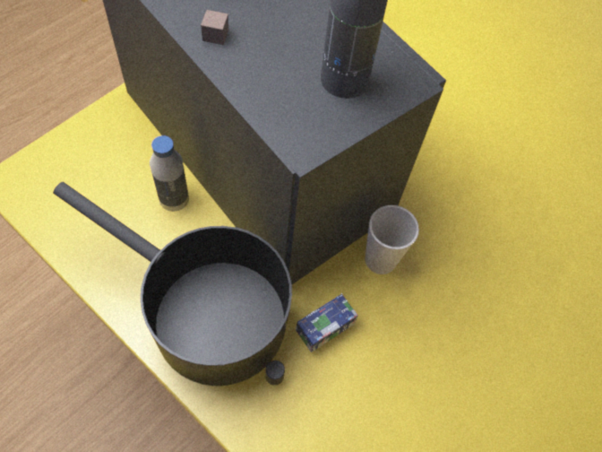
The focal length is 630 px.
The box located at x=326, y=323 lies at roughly 912 millimetres from the camera.
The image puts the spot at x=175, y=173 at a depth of 940 millimetres.
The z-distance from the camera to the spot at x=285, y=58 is 784 millimetres.
